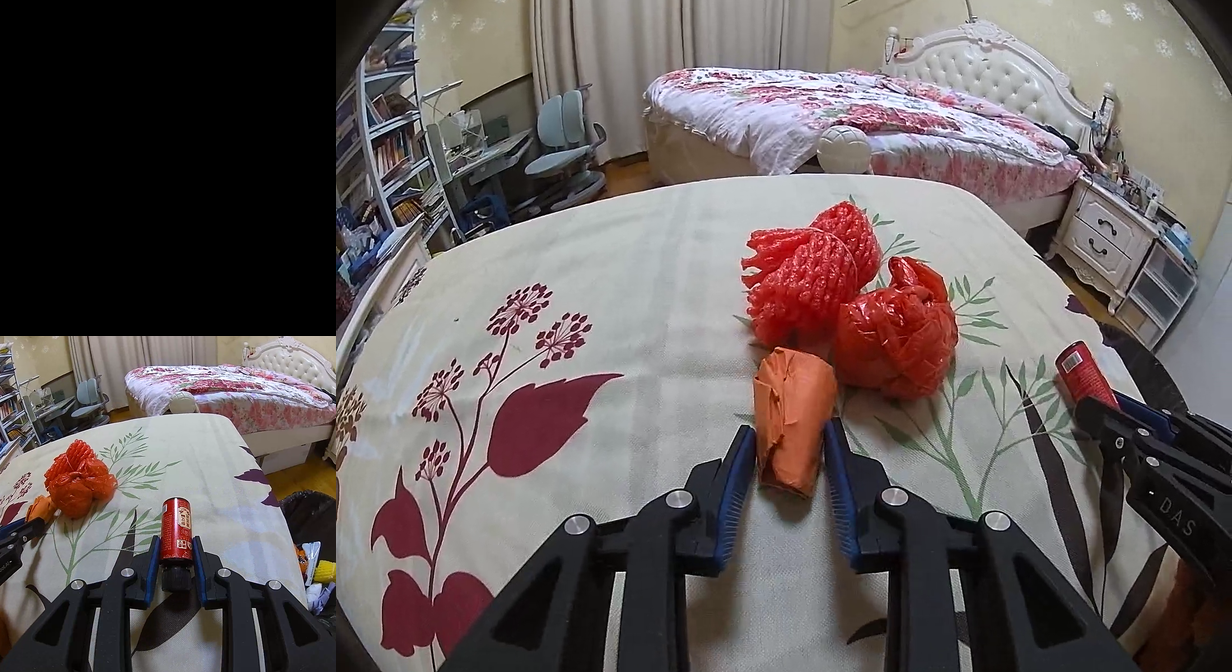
(1) The orange wad @ (40,507) — depth, in cm? Format: JSON
Solution: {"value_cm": 15.3}
(2) Say how much deeper the desk chair @ (87,404) sits than the white ball @ (182,402). Answer in cm. Format: JSON
Solution: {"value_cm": 144.5}
(3) What's the depth to the bed @ (230,393), in cm? Format: JSON
Solution: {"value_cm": 54.3}
(4) Compute the norm of the vector from the white ball @ (182,402) to the orange wad @ (40,507). Answer in cm. Format: JSON
Solution: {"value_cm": 49.5}
(5) Determine the distance from the red bottle @ (176,531) to the point at (269,464). Answer in cm. Format: JSON
Solution: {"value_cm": 114.4}
(6) Which lies at a shorter distance from the camera: the point at (70,378) or the red bottle @ (176,531)? Format: JSON
Solution: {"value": "red bottle @ (176,531)"}
